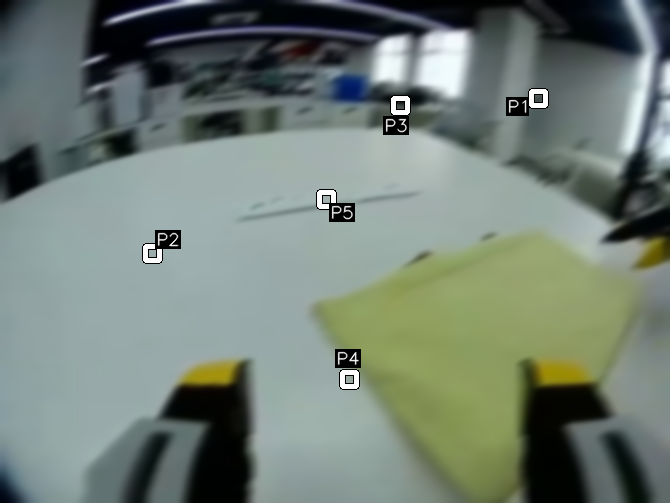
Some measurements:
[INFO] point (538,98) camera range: 3.53 m.
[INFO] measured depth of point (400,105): 2.48 m.
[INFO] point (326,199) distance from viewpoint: 0.42 m.
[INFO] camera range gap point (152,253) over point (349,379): 0.12 m.
